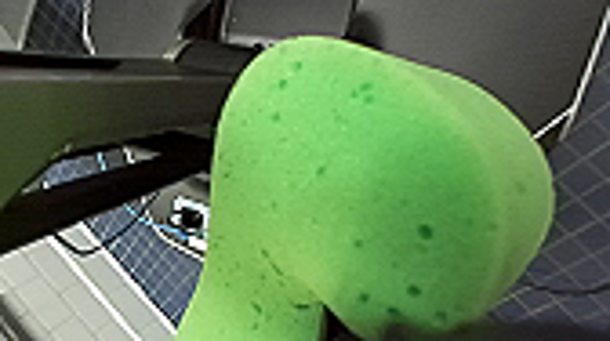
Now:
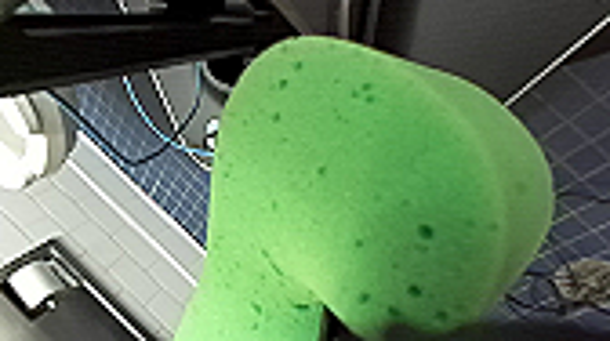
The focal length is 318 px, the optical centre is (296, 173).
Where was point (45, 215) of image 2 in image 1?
out of view
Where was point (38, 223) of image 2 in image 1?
out of view
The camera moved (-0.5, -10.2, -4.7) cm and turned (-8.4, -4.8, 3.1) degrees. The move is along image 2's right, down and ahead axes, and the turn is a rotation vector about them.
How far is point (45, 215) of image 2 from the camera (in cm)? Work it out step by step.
In image 1: out of view, so can't triangulate
Depth ≈ 94.0 cm
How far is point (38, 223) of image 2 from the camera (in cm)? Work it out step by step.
In image 1: out of view, so can't triangulate
Depth ≈ 92.0 cm
